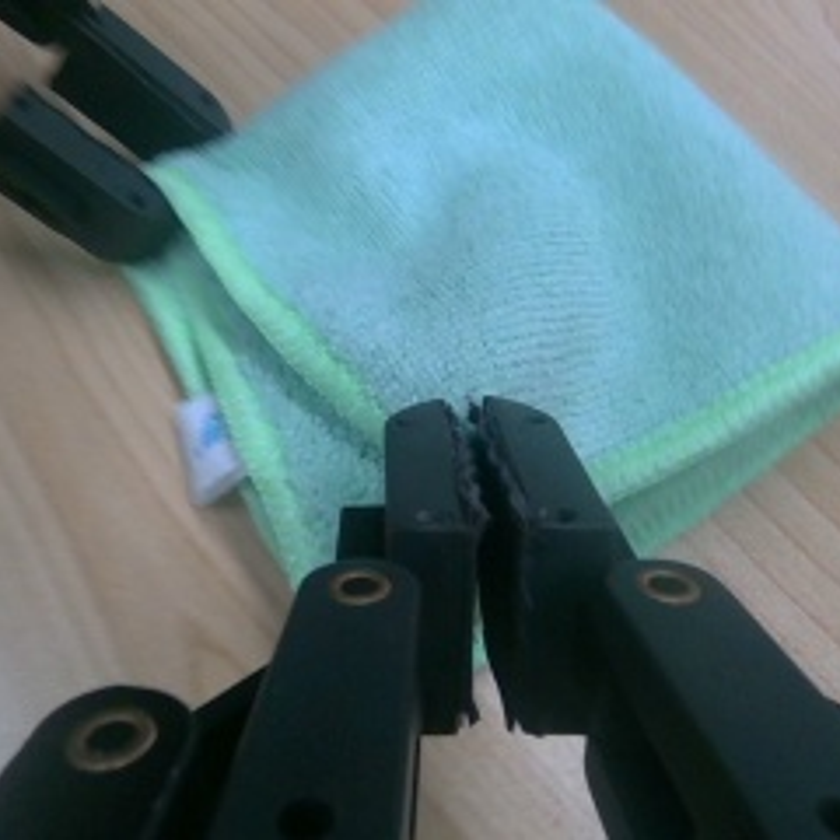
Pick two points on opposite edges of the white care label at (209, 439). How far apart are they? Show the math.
Physical size ≈ 2.0 cm
Endpoints: (201, 396), (220, 496)
Apparent size = sqrt((220 - 201)^2 + (496 - 396)^2) = 102 px
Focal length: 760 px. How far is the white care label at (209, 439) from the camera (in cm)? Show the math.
Depth = focal length * physical size / apparent size = 760 * 2.0 / 102 = 14.9 cm
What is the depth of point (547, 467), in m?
0.084
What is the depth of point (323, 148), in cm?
16.2
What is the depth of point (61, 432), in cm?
15.7
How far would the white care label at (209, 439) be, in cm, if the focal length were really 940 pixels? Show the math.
Depth = focal length * physical size / apparent size = 940 * 2.0 / 102 = 18.4 cm
